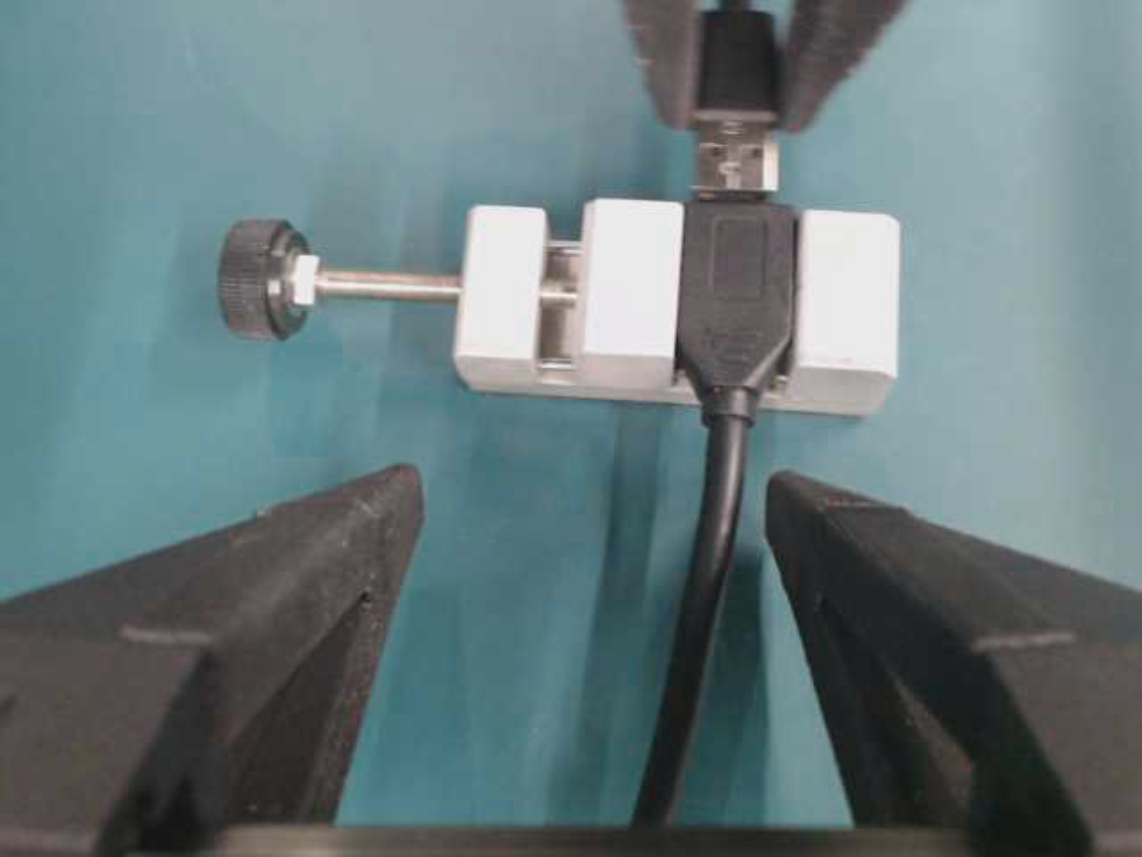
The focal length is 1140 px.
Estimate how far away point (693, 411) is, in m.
0.186
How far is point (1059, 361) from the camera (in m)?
0.185
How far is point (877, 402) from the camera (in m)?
0.173
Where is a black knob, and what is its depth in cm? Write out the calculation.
Location: (259, 250)
Edge pixels: (259, 340), (265, 220)
Size in pixels = √((265 - 259)² + (340 - 220)²) = 120 px
Actual size ≈ 1.9 cm
Distance from the camera = focal length × actual size / size in pixels = 1140 × 1.9 / 120 = 18.1 cm
